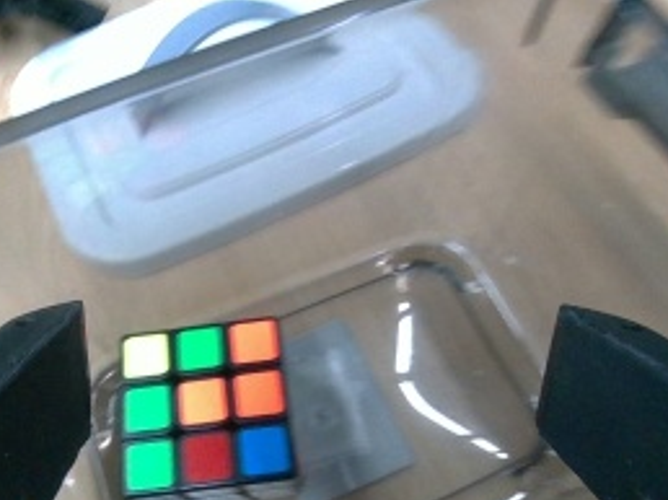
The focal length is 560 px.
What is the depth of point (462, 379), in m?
0.245
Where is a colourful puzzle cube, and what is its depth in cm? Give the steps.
Pixel: (203, 405)
Edge pixels: (120, 427), (285, 407)
Size in the image = √((285 - 120)² + (427 - 407)²) = 166 px
Real size ≈ 5.5 cm
Distance from the camera = focal length × real size / size in the image = 560 × 5.5 / 166 = 18.6 cm
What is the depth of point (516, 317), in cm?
25.5
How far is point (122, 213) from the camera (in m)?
0.300
